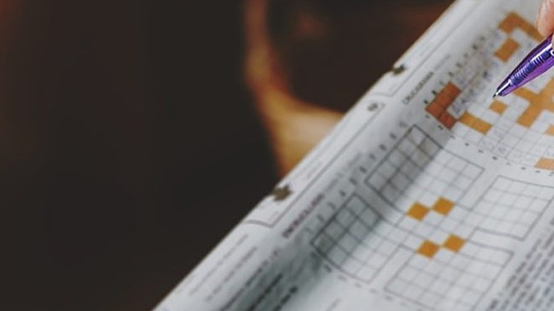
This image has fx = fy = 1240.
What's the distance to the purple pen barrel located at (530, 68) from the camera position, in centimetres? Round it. 46 cm
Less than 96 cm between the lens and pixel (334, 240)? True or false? true
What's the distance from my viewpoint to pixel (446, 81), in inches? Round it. 19 in
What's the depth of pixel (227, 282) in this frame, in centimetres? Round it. 41 cm
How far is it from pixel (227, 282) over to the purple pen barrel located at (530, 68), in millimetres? 137 mm
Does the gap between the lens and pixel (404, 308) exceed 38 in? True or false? false
